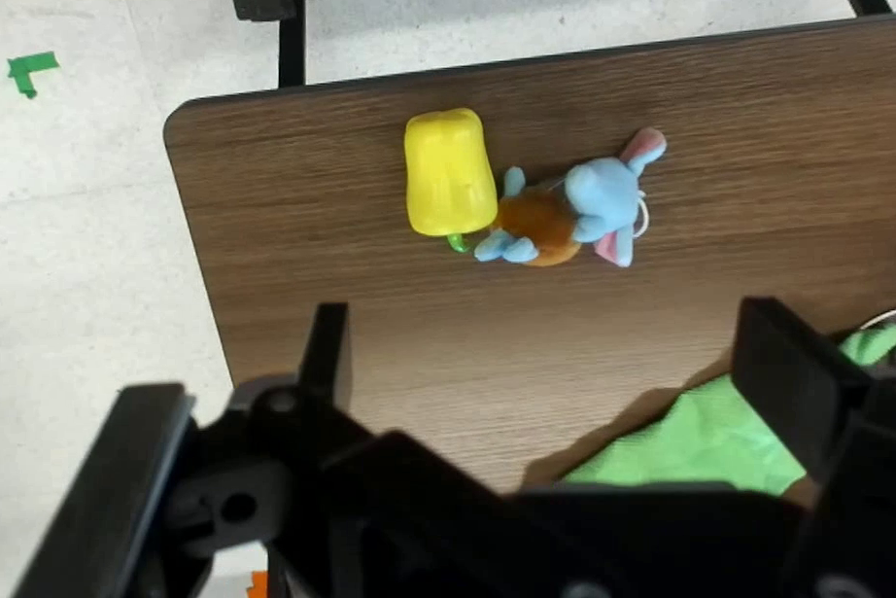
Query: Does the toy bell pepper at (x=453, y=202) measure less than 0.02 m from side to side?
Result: no
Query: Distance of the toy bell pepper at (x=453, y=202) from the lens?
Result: I'd say 0.300 m.
